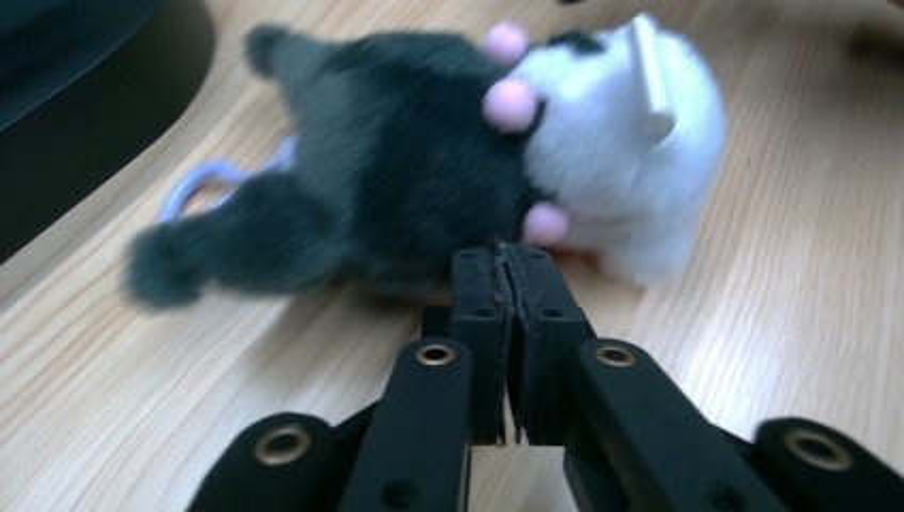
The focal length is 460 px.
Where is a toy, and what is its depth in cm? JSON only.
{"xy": [625, 144], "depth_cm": 9.4}
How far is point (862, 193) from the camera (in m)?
0.142
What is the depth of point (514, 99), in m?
0.092
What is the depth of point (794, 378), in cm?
11.5
